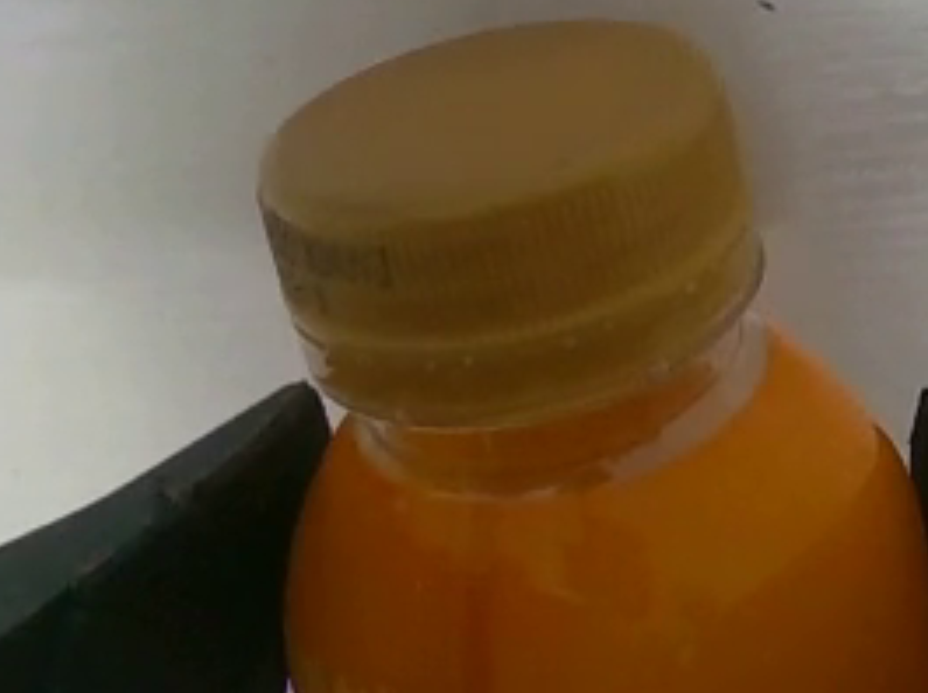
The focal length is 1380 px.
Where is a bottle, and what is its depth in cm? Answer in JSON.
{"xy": [611, 586], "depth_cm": 11.0}
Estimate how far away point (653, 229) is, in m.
0.11
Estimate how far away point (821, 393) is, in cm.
12.4
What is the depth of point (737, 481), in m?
0.11
